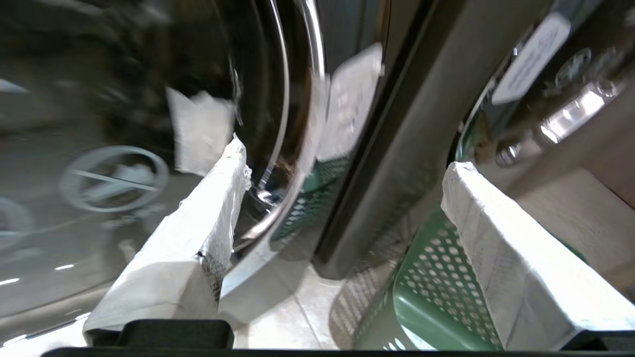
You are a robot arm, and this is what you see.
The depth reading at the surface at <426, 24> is 0.30 meters.
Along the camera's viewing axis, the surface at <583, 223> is 1.11 meters out.
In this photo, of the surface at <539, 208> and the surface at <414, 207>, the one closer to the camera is the surface at <414, 207>.
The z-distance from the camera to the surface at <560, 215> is 1.12 meters.
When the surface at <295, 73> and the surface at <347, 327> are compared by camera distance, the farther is the surface at <347, 327>.
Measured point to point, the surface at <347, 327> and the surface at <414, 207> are 0.32 meters apart.
